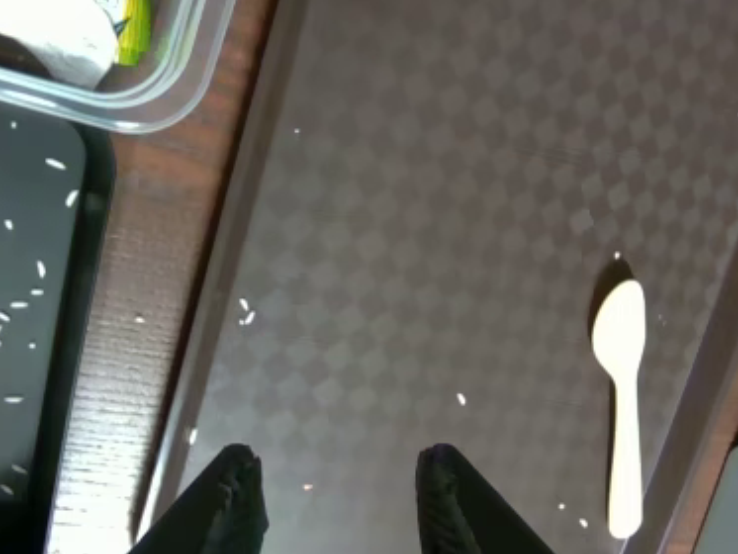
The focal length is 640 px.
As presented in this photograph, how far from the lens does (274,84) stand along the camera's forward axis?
0.826 ft

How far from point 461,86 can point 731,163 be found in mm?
170

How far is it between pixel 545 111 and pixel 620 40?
2.06 inches

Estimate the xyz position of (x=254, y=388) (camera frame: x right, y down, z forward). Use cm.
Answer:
(-5.1, 4.9, 28.2)

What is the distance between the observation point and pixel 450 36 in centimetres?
27.5

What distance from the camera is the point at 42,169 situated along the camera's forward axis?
22.7 centimetres

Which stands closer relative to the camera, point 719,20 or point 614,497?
point 719,20

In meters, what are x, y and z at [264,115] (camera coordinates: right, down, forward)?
(-0.042, -0.065, 0.253)

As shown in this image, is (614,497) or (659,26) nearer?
(659,26)

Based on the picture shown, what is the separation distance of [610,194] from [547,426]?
125 mm

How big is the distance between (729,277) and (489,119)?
0.183 m

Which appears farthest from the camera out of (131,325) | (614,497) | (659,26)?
(614,497)

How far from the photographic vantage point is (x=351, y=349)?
29.4 cm

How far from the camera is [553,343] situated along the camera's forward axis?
337mm

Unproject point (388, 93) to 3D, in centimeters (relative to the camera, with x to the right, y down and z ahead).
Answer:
(0.8, -7.8, 27.1)

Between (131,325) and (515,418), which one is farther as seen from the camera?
(515,418)

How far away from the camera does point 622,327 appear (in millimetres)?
342

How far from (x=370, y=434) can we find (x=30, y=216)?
178 mm

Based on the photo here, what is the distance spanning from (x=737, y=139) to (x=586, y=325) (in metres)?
0.130

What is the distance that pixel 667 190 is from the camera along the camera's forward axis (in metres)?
0.341

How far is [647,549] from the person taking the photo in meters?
0.388

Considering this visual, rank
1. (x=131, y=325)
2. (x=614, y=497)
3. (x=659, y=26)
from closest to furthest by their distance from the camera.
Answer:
(x=131, y=325) → (x=659, y=26) → (x=614, y=497)

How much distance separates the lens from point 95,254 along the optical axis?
233mm
